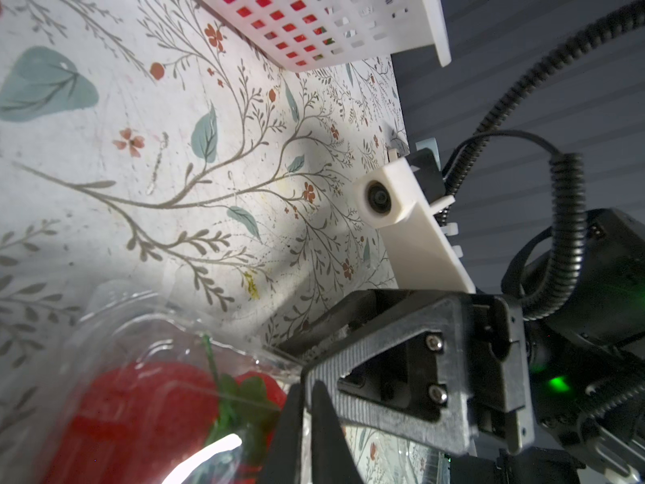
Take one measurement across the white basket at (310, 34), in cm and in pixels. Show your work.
Actual span ≈ 11.3 cm
Opposite edges: (246, 35), (446, 35)
Span in the image = 446 - 246 = 200 px
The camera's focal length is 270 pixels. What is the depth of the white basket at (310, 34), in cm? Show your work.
Distance from the camera = focal length * actual span / span in the image = 270 * 11.3 / 200 = 15.3 cm
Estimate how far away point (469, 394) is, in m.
0.12
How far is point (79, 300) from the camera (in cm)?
8.6
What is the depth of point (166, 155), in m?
0.12
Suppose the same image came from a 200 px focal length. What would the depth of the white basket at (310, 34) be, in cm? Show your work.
Distance from the camera = focal length * actual span / span in the image = 200 * 11.3 / 200 = 11.3 cm
